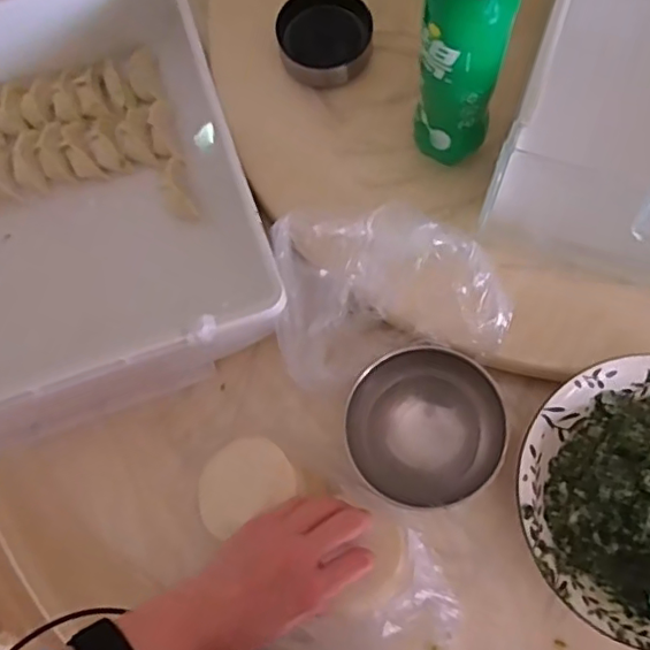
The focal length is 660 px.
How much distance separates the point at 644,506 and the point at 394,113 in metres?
0.387

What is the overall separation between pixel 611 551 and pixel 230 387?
33.0 centimetres

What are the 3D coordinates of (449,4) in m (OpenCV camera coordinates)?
(0.079, -0.203, 0.421)

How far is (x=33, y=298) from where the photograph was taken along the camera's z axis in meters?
0.592

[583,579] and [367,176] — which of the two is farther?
[367,176]

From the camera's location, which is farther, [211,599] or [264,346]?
[264,346]

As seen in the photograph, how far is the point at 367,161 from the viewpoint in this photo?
583mm

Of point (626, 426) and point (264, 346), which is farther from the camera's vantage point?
point (264, 346)

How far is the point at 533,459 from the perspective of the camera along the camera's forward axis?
18.91 inches

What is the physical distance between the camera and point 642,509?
0.453 metres

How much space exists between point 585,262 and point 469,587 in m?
0.283

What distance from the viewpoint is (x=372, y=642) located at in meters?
0.484

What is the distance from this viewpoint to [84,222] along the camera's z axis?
2.006 feet

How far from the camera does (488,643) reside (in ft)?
1.616

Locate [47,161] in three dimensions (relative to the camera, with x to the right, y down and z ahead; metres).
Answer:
(-0.256, -0.151, 0.634)

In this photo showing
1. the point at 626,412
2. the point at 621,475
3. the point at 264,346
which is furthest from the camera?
the point at 264,346

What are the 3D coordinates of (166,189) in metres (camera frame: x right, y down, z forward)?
(-0.143, -0.122, 0.612)

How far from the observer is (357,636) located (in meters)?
0.485

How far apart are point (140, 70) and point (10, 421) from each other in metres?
0.354

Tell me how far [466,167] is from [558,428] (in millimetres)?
239

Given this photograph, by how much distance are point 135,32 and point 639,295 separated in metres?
0.489

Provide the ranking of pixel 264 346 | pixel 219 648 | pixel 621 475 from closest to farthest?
pixel 219 648 → pixel 621 475 → pixel 264 346

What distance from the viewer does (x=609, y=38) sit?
1.922 feet
